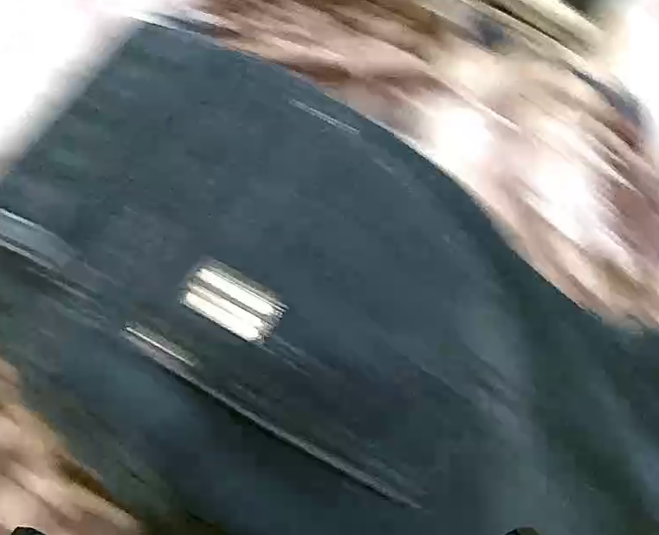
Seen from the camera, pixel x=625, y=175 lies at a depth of 298 mm.
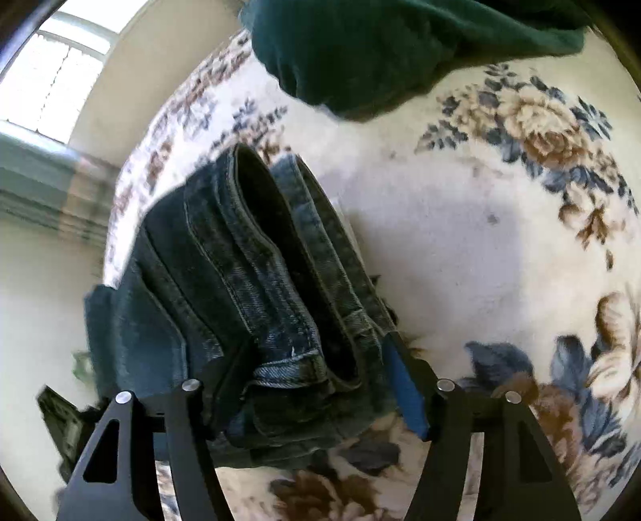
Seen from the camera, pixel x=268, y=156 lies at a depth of 319 mm.
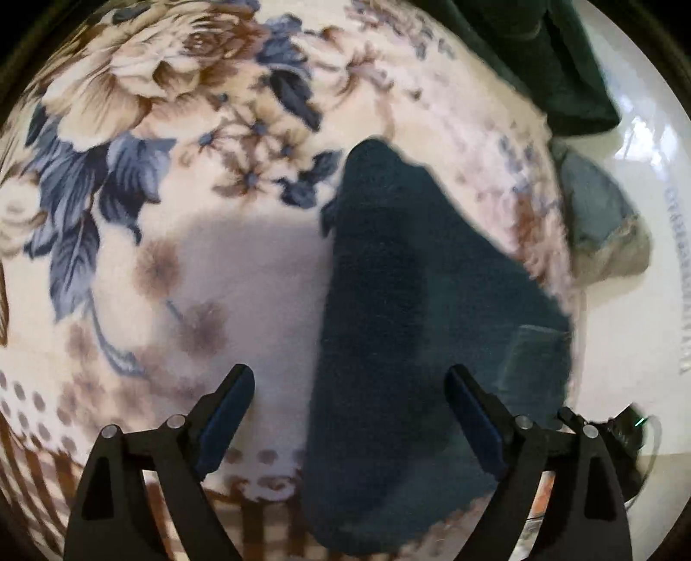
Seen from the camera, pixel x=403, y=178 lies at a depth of 185 mm.
